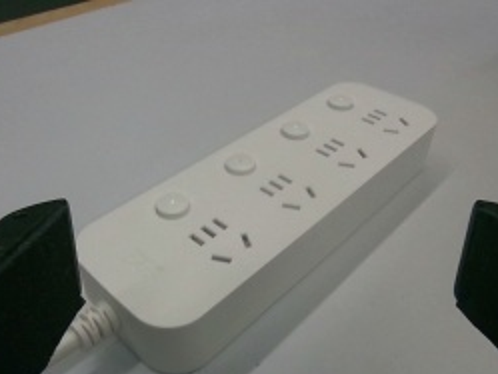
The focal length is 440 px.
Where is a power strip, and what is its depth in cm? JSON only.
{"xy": [199, 253], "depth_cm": 16.9}
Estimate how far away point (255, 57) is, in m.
0.381
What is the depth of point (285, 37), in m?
0.416
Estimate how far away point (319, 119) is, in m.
0.240
